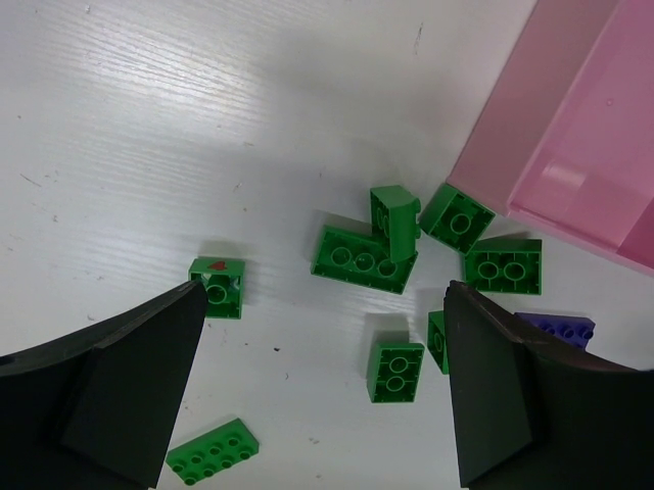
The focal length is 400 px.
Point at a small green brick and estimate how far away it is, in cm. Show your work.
Pixel: (230, 444)
Edges: (174, 471), (251, 434)
Size in pixels = √((251 − 174)² + (471 − 434)²) = 85 px
Actual size ≈ 6.6 cm
Distance = focal length × actual size / size in pixels = 400 × 6.6 / 85 = 31.1 cm
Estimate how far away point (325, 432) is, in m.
0.318
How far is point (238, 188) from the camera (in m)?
0.241
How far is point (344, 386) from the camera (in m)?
0.304
